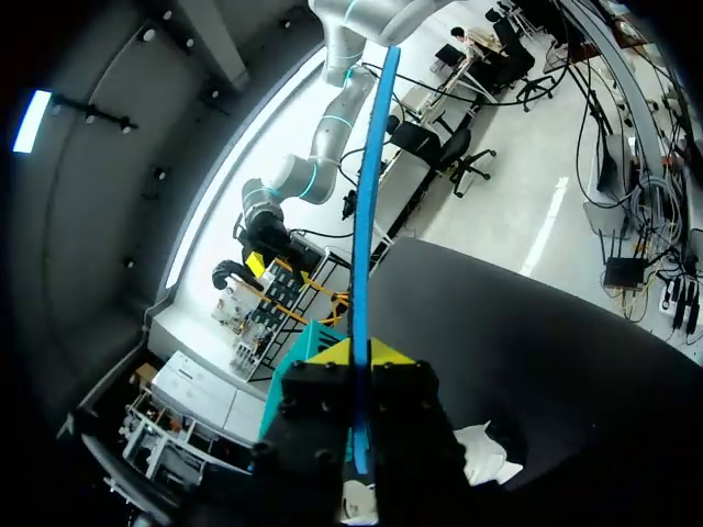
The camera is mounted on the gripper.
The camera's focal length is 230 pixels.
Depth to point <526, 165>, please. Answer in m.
approximately 1.40 metres
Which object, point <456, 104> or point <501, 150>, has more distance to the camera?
point <456, 104>
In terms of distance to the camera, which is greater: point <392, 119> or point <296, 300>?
point <296, 300>
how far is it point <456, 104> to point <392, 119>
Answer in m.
approximately 1.61 metres
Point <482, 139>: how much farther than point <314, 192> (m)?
approximately 1.73 metres
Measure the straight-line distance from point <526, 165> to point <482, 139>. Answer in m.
approximately 1.19 metres
